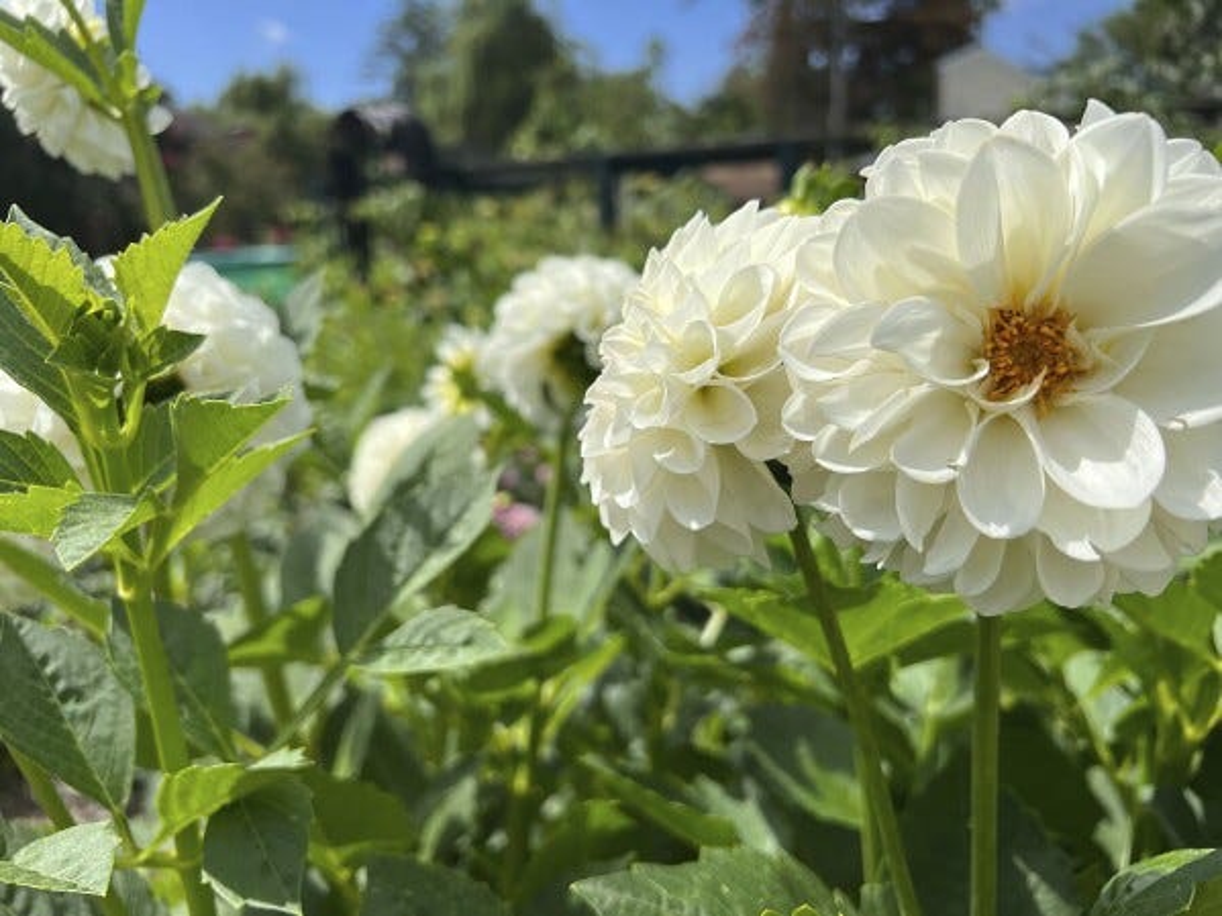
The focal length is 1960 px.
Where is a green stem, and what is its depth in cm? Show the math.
Location: (551, 519)
Endpoints: (539, 621), (566, 413)
Span in the image = sqrt((566 - 539)**2 + (621 - 413)**2) = 210 px
True span ~ 8.3 cm
Distance from the camera = focal length * true span / span in the image = 1960 * 8.3 / 210 = 77.5 cm
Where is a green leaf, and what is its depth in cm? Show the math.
Location: (857, 617)
Endpoints: (704, 594), (968, 619)
Span in the image = sqrt((968 - 704)**2 + (619 - 594)**2) = 265 px
True span ~ 7.6 cm
Distance from the camera = focal length * true span / span in the image = 1960 * 7.6 / 265 = 56.2 cm
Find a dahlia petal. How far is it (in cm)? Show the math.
Location: (1012, 221)
Endpoints: (1010, 302), (1012, 137)
Span in the image = sqrt((1012 - 1010)**2 + (302 - 137)**2) = 165 px
True span ~ 3.8 cm
Distance from the camera = focal length * true span / span in the image = 1960 * 3.8 / 165 = 45.1 cm
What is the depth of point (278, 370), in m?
0.63
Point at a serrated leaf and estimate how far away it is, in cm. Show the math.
Location: (413, 529)
Endpoints: (337, 641), (476, 431)
Span in the image = sqrt((476 - 337)**2 + (641 - 431)**2) = 252 px
True span ~ 8.2 cm
Distance from the camera = focal length * true span / span in the image = 1960 * 8.2 / 252 = 63.8 cm
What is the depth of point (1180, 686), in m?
0.63
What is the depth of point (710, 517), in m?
0.48
